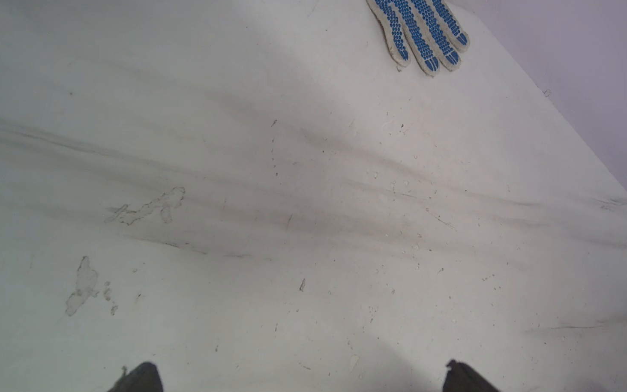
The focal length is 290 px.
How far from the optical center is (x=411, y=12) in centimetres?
32.6

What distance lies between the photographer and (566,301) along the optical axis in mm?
327

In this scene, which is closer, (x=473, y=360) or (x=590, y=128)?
(x=473, y=360)

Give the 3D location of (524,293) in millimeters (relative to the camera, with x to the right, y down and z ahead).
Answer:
(220, 96, 301)

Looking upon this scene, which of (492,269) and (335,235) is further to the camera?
(492,269)

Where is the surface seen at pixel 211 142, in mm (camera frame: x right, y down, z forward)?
(-73, -35, 205)

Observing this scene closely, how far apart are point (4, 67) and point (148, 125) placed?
78 millimetres

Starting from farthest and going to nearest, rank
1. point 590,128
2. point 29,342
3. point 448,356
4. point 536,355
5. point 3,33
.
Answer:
point 590,128 > point 536,355 > point 448,356 > point 3,33 > point 29,342

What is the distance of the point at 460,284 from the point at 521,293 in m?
0.087

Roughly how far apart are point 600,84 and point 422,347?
0.425 metres

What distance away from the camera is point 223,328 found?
0.581ft

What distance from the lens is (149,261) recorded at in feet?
0.559

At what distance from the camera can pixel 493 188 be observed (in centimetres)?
32.2

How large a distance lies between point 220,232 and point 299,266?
0.061 metres

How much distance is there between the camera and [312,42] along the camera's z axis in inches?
10.50

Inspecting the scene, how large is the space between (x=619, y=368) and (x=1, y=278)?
0.578 metres

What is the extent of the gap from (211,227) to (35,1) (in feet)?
0.555

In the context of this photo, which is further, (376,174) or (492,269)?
(492,269)

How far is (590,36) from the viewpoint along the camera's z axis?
14.84 inches

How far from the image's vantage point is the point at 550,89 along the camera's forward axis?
0.425 meters

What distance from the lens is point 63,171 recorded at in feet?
0.541

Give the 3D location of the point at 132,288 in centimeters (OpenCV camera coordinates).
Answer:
(-10.6, 5.1, 16.4)

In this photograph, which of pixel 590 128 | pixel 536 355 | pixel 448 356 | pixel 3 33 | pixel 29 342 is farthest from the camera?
pixel 590 128
